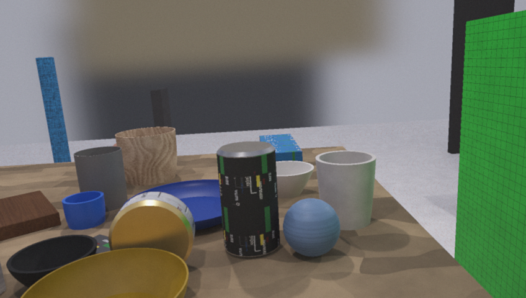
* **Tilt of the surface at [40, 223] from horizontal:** 90 deg
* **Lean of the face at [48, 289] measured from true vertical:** 21 deg
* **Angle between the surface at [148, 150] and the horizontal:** 88 deg
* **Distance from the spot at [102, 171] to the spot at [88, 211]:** 7.6 centimetres
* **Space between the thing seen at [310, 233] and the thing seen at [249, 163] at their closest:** 0.8 centimetres
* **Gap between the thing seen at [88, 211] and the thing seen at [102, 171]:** 1.1 centimetres
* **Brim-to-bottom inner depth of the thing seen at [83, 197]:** 3.7 centimetres
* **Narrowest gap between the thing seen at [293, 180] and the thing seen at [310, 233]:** 13.2 centimetres
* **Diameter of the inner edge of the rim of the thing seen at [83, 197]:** 4.7 centimetres
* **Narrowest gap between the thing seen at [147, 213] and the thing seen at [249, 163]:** 3.3 centimetres
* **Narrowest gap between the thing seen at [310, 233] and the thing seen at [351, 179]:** 3.7 centimetres
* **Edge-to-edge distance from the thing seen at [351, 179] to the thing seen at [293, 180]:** 6.1 centimetres
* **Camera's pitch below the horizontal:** 12 deg
